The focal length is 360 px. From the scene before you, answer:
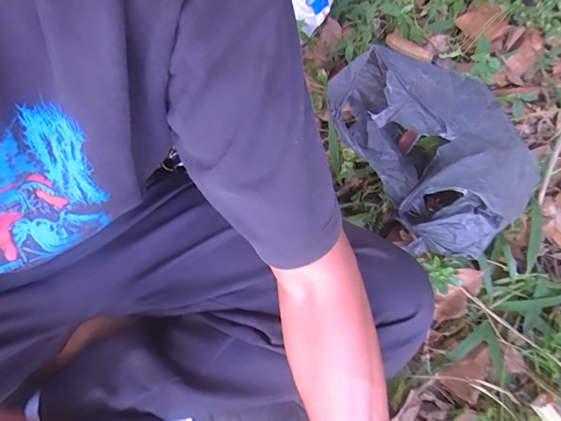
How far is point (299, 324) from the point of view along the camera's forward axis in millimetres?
285

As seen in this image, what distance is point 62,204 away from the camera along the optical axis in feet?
0.93

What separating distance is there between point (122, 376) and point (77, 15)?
1.146 ft

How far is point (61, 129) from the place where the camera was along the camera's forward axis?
0.768 feet

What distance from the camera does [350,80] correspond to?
1.480 ft

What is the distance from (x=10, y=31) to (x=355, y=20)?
0.58 meters

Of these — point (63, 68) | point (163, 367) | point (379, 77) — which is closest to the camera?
point (63, 68)

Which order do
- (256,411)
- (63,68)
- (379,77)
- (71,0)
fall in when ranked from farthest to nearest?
(379,77)
(256,411)
(63,68)
(71,0)

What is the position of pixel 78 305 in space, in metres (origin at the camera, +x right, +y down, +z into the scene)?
(-0.212, 0.100, 0.399)

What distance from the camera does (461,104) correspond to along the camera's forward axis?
17.00 inches

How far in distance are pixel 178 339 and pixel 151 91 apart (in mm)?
285

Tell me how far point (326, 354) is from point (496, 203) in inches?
10.51

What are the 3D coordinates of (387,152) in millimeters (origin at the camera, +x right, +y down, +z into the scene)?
(139, -75, 463)

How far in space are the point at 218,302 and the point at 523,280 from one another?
0.41 m

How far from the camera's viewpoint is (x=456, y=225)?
0.39 meters

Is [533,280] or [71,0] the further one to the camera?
[533,280]

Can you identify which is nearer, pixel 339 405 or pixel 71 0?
pixel 71 0

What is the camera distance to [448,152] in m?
0.42

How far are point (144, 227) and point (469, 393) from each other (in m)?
0.45

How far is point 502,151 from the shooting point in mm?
401

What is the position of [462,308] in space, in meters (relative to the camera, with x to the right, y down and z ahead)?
(0.245, 0.131, 0.471)

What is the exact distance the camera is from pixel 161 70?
0.633 feet

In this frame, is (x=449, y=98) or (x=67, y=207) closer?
(x=67, y=207)
